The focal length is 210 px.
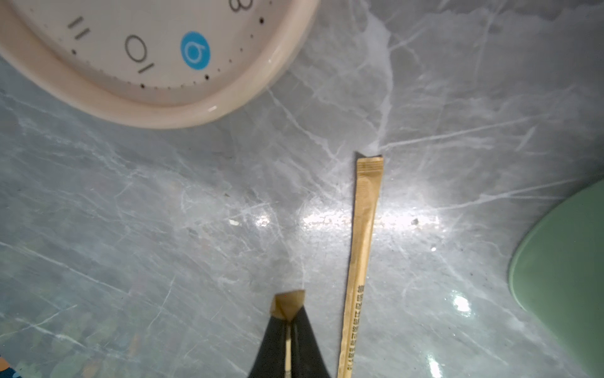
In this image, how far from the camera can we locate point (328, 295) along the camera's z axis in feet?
0.491

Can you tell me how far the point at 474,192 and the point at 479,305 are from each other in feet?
0.267

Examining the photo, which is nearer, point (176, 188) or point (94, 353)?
point (176, 188)

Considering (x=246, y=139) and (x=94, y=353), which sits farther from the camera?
(x=94, y=353)

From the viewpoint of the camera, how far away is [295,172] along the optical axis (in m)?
0.116

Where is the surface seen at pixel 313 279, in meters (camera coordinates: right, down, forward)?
(0.015, 0.058, 0.145)

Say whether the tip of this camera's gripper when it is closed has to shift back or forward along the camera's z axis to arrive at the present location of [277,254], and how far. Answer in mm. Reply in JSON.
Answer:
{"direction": "forward", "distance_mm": 44}

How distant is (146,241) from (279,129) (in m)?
0.118

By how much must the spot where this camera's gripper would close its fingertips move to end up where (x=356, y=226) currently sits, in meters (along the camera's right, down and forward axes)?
(0.037, -0.030, 0.027)

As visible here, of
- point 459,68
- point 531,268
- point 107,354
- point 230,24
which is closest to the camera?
point 230,24

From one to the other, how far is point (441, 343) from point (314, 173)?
0.157m

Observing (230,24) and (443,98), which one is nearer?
(230,24)

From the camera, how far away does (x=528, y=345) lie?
14.7 cm

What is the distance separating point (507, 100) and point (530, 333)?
15.2cm

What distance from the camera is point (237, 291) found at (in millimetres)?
157

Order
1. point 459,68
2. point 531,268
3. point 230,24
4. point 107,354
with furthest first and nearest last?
1. point 107,354
2. point 531,268
3. point 459,68
4. point 230,24

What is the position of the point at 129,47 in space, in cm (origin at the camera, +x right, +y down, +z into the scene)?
(-5.7, -4.7, 7.4)

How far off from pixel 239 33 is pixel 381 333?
19.3cm

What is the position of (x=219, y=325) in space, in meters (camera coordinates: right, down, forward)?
(-0.059, 0.105, 0.174)

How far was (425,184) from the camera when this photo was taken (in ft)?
0.364

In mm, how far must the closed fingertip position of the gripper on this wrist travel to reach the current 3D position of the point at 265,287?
62

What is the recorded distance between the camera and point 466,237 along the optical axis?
121mm

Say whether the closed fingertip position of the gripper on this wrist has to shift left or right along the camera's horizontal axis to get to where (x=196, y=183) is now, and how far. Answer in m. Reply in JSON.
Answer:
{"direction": "left", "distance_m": 0.056}

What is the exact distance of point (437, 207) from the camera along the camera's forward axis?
0.378ft

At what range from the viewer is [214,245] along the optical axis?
0.463 feet

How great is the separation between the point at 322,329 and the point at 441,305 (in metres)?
0.085

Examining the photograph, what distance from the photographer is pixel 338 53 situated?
9.2cm
